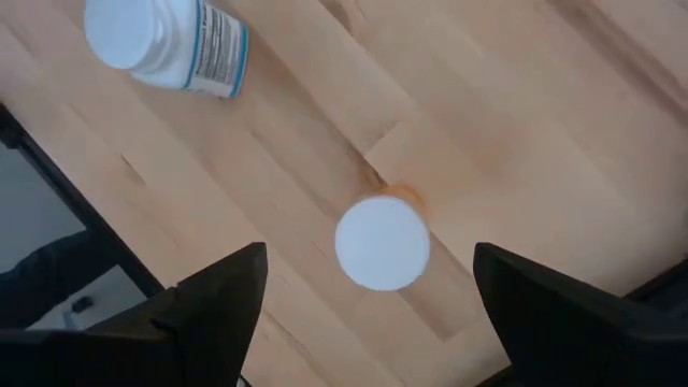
How far from the white cap located at (381,234) is the white bottle located at (173,41)?
Options: 135 mm | 292 mm
135 mm
I'd like the distance from the camera to the white cap located at (381,234).
Options: 162 mm | 106 mm
162 mm
What's the distance to the white bottle located at (173,41) from the camera position?
Options: 100 mm | 166 mm | 276 mm
166 mm
Would a 86 mm slot accommodate the white cap located at (381,234) widthwise?
Options: No | Yes
Yes
